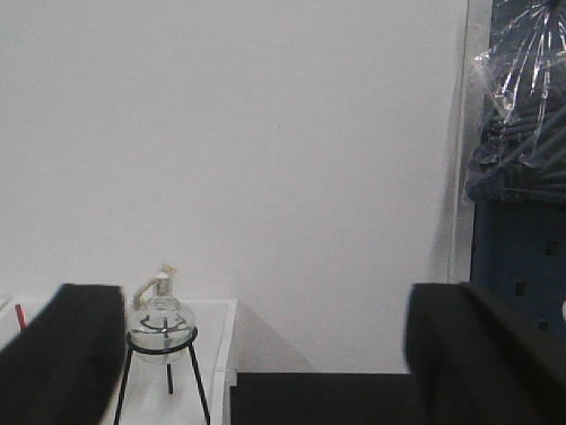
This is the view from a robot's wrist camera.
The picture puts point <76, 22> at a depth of 0.679 meters.
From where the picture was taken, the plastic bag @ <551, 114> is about 0.654 meters away.
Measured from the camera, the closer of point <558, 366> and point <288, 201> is point <558, 366>.
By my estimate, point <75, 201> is 0.744 meters from the camera.
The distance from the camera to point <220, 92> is 0.709 meters.
